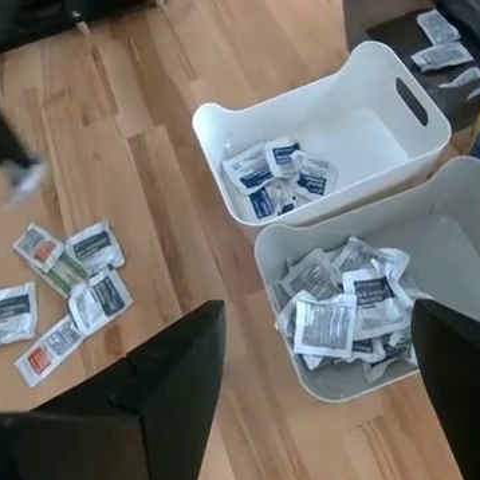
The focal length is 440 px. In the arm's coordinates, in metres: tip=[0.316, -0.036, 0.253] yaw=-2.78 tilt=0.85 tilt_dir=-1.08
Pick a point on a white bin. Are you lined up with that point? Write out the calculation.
White bin: at (351, 121)
Going straight down, the gripper lands at: (345, 417)
Gap right in the picture ≈ 0.024 m
Gap up in the picture ≈ 0.290 m
Picture right, in the arm's axes = (cos(yaw), sin(yaw)) = (cos(-2.78), sin(-2.78)) = (-0.935, -0.354)
Picture up, in the arm's axes = (-sin(yaw), cos(yaw)) = (0.354, -0.935)
Move = gap right × picture right + gap up × picture up = 0.024 × (-0.935, -0.354) + 0.290 × (0.354, -0.935) = (0.080, -0.280) m
Target = tip + move = (0.316, -0.036) + (0.080, -0.280) = (0.396, -0.316) m
Length of the move = √(0.080² + (-0.280)²) = 0.291 m
Lined up (within 0.02 m)? 0.291 ≥ 0.02, so no
